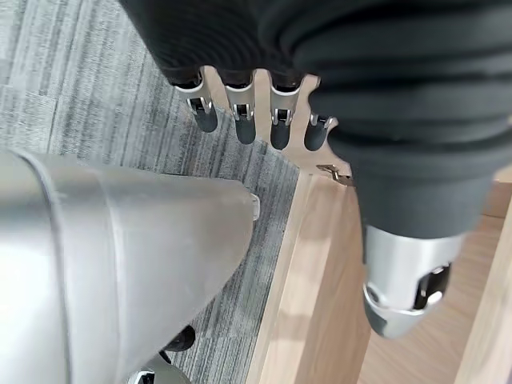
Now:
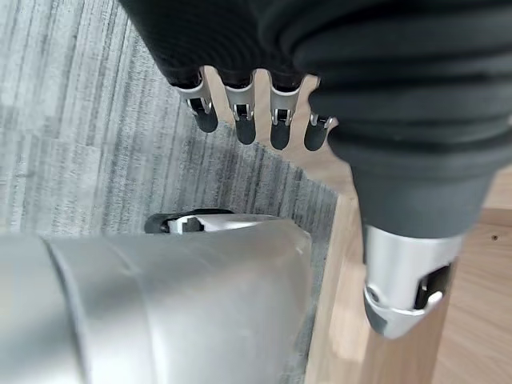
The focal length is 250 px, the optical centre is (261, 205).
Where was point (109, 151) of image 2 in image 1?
[64, 103]
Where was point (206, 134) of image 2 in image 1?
[172, 97]
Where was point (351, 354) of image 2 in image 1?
[300, 316]
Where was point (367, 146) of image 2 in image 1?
on the gripper
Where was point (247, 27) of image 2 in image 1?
on the gripper
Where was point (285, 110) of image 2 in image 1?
on the gripper
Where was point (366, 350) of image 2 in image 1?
[313, 313]
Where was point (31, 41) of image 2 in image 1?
out of view
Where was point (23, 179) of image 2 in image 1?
out of view
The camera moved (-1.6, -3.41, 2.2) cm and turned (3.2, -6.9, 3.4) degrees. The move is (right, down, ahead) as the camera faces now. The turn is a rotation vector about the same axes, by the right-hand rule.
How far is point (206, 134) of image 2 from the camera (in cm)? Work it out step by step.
Match in image 1: (172, 97)
Lens distortion: small
With the camera's turn undone = (172, 97) rotated by (-3.2, 6.9, -3.4) degrees = (201, 121)
Parallax in y = 121 - 134 = -13 px
Pixels from centre = 121 - 205 = -84 px
Depth = (focal length * move down - pixels from centre * move ahead) / parallax = (250 * (-3.41) - (-84) * 2.2) / (-13) = (-852.5 - (-184.8)) / (-13) = -667.7 / (-13) = 51.4 cm
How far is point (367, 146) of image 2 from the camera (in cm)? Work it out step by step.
Match in image 1: it moves with the camera, so can't triangulate
Depth by eye: about 5.3 cm
